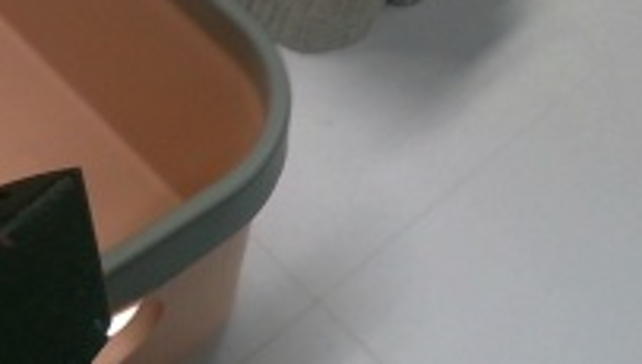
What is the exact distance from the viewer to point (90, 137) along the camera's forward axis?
0.818ft

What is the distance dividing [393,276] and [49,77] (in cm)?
14.3

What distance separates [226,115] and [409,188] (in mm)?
92

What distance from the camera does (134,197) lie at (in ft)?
0.777

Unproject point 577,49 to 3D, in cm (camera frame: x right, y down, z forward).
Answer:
(11.9, -6.2, 31.6)

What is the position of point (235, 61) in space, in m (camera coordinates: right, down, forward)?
(-0.020, -0.028, 0.172)

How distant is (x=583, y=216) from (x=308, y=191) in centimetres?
10.7

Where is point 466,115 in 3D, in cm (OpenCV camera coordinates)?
(6.0, -2.7, 28.1)

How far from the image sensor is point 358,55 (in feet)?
0.965

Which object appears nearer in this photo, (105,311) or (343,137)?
(105,311)

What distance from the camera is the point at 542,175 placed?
0.268 metres

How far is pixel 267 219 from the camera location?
240 millimetres

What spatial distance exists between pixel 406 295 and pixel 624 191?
109mm

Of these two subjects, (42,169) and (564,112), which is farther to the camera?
(564,112)

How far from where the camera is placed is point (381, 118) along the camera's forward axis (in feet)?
0.899

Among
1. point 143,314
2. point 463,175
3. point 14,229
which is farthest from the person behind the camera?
point 463,175

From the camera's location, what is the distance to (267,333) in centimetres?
21.4

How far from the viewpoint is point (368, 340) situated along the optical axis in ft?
0.711

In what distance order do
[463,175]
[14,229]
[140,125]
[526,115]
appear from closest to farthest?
[14,229], [140,125], [463,175], [526,115]

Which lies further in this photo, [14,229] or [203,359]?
[203,359]

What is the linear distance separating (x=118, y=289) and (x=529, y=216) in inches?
6.76

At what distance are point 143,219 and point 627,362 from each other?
0.171 m

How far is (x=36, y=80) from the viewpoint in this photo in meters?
0.261
